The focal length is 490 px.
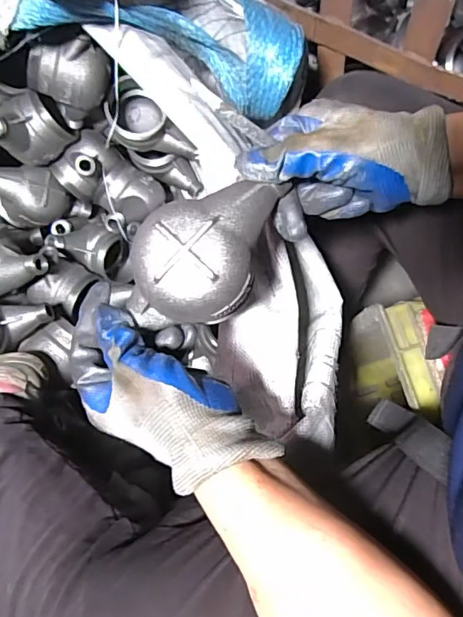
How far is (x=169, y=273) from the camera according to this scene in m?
0.316

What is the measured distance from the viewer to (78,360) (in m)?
0.331

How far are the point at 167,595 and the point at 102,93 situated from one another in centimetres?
54.8

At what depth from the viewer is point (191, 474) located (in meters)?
0.277

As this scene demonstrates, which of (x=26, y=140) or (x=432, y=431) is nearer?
(x=432, y=431)

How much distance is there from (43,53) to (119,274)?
31.3cm

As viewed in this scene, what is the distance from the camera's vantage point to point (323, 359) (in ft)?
1.459

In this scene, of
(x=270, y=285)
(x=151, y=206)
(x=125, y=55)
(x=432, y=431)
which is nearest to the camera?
(x=432, y=431)

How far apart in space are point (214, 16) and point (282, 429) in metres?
0.545

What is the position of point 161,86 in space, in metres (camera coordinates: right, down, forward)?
(-0.067, -0.223, 0.511)

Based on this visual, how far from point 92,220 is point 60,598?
573 mm

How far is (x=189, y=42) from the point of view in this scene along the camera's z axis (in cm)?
58.4

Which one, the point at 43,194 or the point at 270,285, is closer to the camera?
the point at 270,285

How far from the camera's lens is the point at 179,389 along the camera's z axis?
292mm

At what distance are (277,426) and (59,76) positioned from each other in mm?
463

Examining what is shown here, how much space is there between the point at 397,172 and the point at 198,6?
487 mm

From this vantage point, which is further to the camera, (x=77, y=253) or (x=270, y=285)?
(x=77, y=253)

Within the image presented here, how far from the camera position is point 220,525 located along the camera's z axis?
0.918ft

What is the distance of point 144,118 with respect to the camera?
0.714 meters

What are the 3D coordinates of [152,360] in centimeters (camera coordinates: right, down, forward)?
(-4.6, 3.2, 30.6)

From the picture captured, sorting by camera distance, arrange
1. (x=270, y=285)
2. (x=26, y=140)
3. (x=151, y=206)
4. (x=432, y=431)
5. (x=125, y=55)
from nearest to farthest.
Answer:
(x=432, y=431), (x=270, y=285), (x=125, y=55), (x=26, y=140), (x=151, y=206)

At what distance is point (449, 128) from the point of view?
0.313 meters

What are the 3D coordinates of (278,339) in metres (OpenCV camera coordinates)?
(0.044, 0.028, 0.431)
